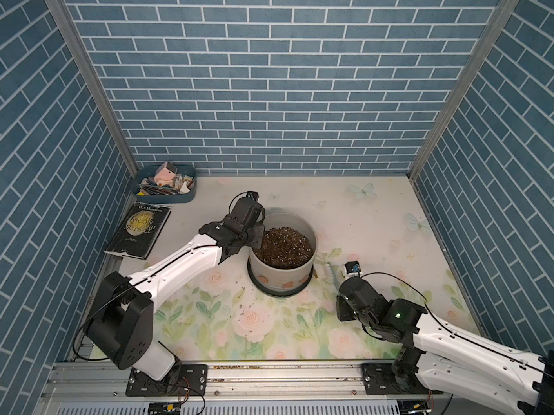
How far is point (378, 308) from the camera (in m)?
0.627
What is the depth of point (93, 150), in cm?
96.1
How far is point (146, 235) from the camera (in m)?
1.015
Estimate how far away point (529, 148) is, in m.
0.724
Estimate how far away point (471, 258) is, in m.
0.931
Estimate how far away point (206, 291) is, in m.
0.912
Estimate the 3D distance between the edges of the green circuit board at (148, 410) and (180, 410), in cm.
8.2
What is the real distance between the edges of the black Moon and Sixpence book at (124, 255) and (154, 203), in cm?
21.9
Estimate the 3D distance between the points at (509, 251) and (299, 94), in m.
0.764
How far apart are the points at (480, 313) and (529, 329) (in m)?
0.179
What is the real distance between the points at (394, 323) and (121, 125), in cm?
107.5
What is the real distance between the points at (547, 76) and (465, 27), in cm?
26.8
